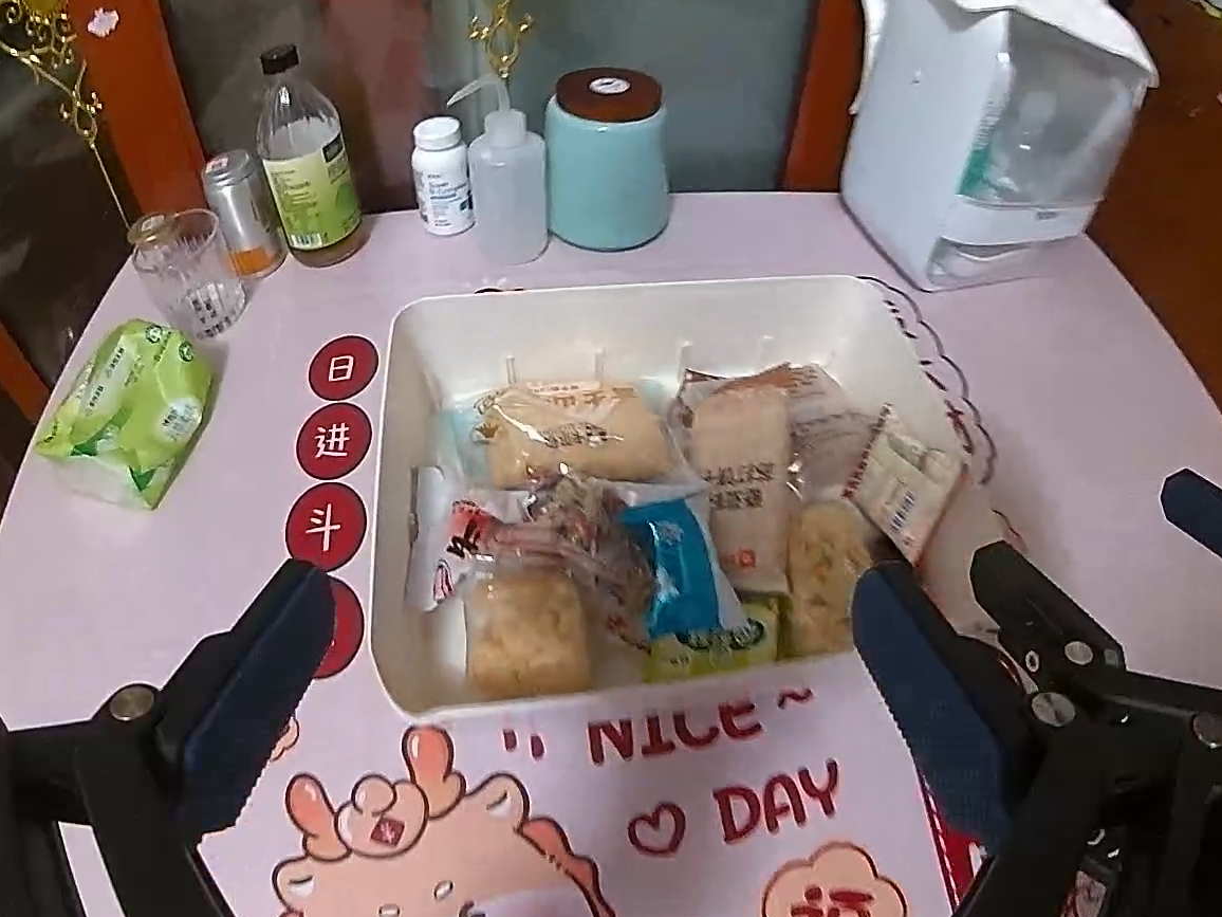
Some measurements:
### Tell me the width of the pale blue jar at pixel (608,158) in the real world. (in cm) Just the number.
9.4

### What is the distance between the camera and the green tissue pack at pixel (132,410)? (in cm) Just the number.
38.3

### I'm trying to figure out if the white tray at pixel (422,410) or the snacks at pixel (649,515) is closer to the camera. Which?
snacks

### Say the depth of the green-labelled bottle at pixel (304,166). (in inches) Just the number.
18.0

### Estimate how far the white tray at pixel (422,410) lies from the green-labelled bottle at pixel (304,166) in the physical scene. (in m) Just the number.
0.230

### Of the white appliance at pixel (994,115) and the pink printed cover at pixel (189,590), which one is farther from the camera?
white appliance

